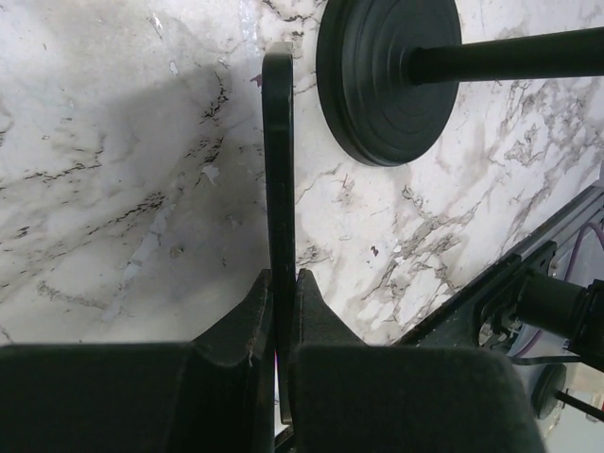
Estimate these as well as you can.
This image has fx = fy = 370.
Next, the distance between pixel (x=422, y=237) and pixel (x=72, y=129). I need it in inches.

9 in.

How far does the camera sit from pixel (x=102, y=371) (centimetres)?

3 cm.

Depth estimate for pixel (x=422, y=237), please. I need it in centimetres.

29 cm.

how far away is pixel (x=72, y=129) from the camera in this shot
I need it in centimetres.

13 cm.

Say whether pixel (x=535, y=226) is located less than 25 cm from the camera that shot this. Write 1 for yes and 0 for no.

0

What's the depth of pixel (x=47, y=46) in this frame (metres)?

0.12 m.

